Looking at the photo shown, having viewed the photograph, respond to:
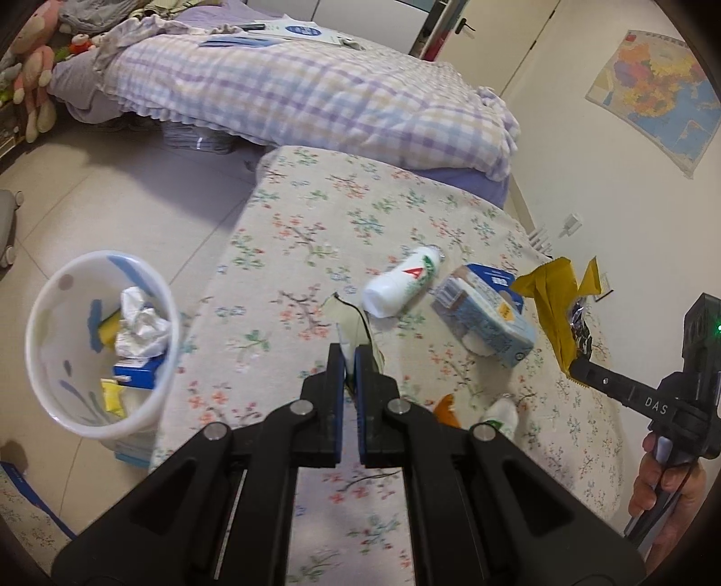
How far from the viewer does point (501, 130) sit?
0.40 metres

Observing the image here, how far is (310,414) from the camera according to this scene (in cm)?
7.3

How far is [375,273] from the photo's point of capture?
0.29 m

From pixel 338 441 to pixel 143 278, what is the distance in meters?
0.27

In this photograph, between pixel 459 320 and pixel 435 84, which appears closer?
pixel 459 320

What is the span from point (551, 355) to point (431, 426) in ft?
1.27

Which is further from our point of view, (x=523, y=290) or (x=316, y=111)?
(x=316, y=111)

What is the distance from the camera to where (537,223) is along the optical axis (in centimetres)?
121.9

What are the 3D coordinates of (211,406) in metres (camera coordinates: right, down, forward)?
(-0.102, 0.091, 0.172)

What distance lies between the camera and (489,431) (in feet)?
0.21

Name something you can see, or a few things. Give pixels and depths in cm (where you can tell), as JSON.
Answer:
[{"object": "plaid quilt", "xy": [293, 90], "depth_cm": 42.1}, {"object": "white bin", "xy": [59, 289]}, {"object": "light-blue carton", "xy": [487, 316], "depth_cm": 24.6}, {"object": "torn white wrapper", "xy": [349, 322]}, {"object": "white bottle", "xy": [401, 282], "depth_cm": 24.8}, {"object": "floral table", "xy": [316, 226], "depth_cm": 30.0}]

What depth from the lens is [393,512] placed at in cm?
16.0

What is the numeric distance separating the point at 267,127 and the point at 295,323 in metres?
0.42

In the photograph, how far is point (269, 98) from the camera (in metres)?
0.43

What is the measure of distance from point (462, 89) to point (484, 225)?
0.68 m

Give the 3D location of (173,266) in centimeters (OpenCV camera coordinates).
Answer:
(-40.4, -4.1, 54.3)

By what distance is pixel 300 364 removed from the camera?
0.21 meters

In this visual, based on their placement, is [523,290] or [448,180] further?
[448,180]
